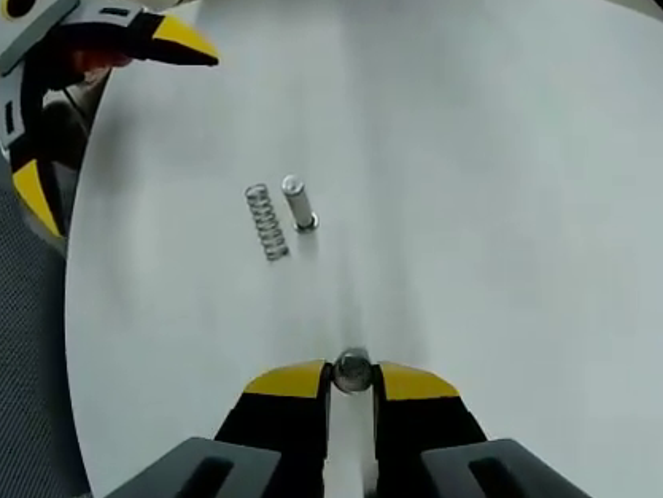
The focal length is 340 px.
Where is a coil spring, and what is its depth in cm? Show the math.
Location: (259, 202)
Opposite edges: (253, 185), (279, 258)
Apparent span = sqrt((279 - 253)^2 + (258 - 185)^2) = 77 px
True span: about 5.4 cm
Depth = focal length * true span / apparent span = 340 * 5.4 / 77 = 23.8 cm
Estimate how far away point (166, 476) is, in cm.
4.3
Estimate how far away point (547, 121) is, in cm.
26.2
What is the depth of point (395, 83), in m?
0.28
